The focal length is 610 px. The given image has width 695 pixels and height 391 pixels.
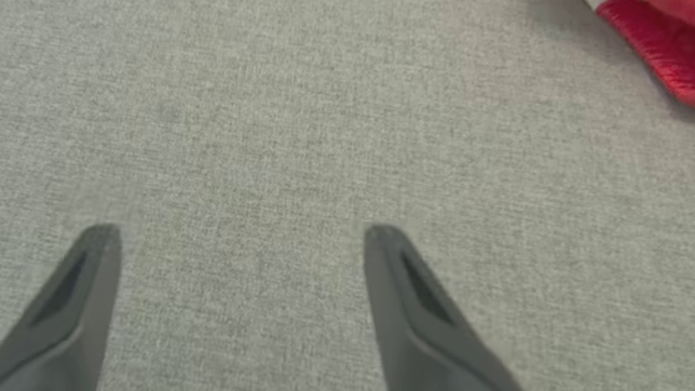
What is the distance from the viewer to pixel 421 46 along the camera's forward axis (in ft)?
0.79

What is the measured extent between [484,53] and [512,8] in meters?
0.03

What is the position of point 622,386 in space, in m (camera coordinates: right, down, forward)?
(0.074, 0.052, 0.181)

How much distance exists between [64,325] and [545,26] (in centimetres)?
23.3

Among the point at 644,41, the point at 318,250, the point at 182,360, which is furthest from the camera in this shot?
the point at 644,41

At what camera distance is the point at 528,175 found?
21.3 cm

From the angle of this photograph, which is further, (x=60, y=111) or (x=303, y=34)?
(x=303, y=34)

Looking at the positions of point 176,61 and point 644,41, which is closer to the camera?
point 176,61

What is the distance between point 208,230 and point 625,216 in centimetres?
13.1

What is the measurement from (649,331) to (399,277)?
12.7cm

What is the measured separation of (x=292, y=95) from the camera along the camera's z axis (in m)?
0.21

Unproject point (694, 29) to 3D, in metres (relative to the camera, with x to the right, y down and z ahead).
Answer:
(0.129, -0.063, 0.259)

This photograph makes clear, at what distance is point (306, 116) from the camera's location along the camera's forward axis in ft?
0.69

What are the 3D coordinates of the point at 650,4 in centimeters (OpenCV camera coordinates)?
(11.6, -7.4, 26.3)

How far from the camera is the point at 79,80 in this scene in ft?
0.66

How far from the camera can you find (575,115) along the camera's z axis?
0.766 feet

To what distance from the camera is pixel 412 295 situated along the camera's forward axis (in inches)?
3.53

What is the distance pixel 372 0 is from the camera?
0.25 m

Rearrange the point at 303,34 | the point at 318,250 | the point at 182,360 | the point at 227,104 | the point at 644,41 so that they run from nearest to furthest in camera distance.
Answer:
the point at 182,360, the point at 318,250, the point at 227,104, the point at 303,34, the point at 644,41

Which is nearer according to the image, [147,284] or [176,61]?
[147,284]

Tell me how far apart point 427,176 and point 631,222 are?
0.07 metres

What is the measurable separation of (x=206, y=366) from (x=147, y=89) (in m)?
0.10

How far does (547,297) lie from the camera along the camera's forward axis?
0.19 meters
